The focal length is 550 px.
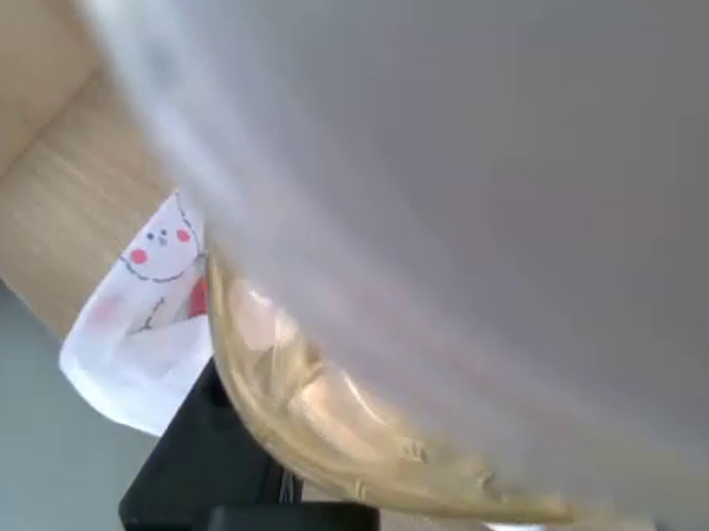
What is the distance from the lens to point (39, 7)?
613 mm

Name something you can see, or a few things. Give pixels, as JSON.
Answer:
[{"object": "bottle", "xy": [312, 409]}]

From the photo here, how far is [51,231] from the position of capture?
608mm

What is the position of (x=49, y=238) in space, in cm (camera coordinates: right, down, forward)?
(-31.7, -2.8, 60.4)

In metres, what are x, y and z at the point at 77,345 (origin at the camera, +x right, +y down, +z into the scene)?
(-0.187, 0.055, 0.392)

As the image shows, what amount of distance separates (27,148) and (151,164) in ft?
0.591

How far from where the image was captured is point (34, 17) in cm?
61.3

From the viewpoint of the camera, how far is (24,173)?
0.673 metres

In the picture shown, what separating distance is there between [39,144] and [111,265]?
0.228 m

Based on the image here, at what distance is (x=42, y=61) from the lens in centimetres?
63.8

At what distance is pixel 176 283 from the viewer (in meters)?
0.437

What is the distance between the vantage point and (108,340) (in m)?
0.410

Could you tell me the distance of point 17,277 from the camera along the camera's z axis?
23.32 inches

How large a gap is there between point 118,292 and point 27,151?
0.365m
